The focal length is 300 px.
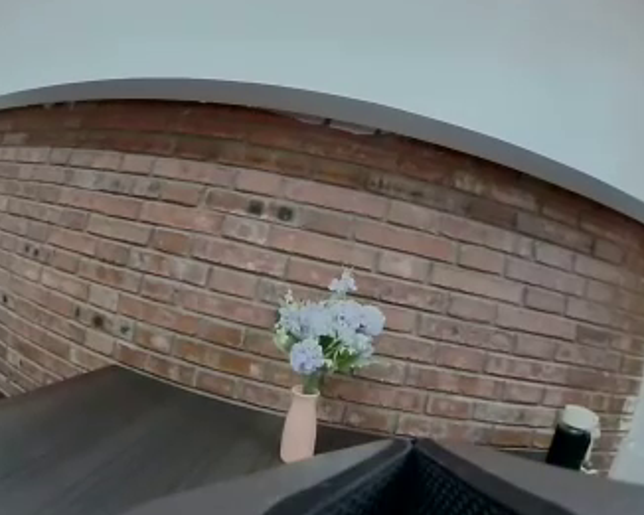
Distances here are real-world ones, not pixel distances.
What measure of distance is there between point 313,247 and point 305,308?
258 millimetres

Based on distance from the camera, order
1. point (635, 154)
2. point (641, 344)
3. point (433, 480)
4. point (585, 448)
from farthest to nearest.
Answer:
point (641, 344), point (635, 154), point (585, 448), point (433, 480)

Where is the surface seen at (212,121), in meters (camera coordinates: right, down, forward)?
(-0.284, -0.340, 0.744)

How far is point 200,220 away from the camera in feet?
2.354

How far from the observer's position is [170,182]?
743 mm

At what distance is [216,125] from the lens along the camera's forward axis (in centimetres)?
74.0

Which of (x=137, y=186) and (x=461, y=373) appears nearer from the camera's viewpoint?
(x=461, y=373)

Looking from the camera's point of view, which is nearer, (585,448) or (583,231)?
(585,448)

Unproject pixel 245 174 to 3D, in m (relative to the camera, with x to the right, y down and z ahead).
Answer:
(-0.180, -0.192, 0.711)

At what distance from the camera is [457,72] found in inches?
20.61

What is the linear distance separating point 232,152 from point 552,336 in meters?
0.892

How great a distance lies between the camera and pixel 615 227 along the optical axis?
550 millimetres

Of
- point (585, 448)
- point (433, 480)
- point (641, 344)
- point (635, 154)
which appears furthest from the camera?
point (641, 344)

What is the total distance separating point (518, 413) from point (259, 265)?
0.704 m

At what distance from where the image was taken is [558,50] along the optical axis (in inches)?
19.47

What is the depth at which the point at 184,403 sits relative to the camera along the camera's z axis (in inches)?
23.59

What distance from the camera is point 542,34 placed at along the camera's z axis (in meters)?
0.505

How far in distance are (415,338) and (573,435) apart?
404 mm

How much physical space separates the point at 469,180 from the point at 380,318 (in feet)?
1.409

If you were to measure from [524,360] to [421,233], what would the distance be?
39.1 cm

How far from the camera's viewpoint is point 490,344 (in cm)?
58.0

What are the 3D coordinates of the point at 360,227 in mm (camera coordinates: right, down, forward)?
(83, -66, 655)

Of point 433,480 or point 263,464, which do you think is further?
point 263,464
